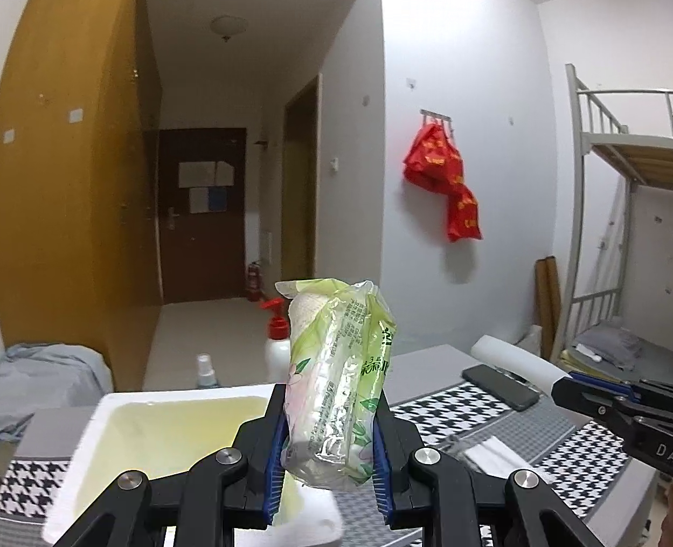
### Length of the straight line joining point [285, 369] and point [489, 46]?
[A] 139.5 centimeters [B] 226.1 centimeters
B

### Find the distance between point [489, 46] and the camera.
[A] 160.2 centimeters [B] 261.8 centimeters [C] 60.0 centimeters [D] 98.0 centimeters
A

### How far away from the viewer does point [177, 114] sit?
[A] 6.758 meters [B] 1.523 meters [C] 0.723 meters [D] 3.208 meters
D

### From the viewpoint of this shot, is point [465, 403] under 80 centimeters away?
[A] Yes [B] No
A

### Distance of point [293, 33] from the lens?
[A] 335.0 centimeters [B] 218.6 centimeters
B

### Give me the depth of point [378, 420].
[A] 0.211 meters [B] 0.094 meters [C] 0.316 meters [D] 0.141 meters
B

